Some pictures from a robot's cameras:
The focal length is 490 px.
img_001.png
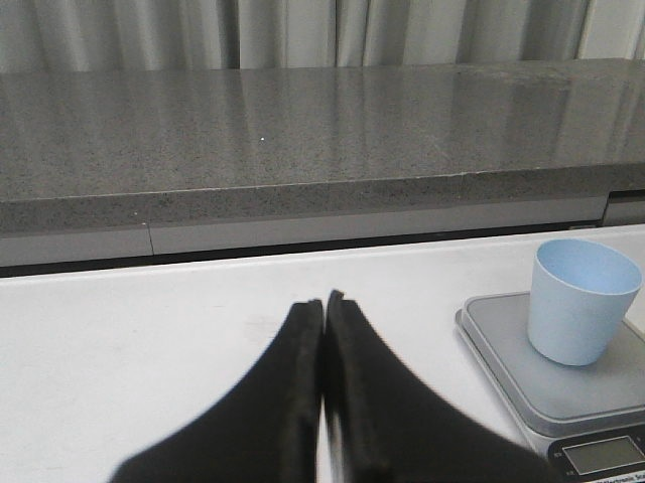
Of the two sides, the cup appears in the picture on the right.
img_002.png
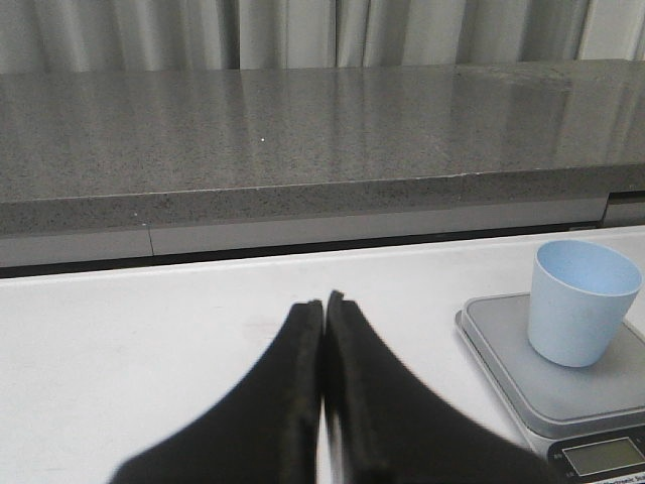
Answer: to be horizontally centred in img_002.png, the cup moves left.
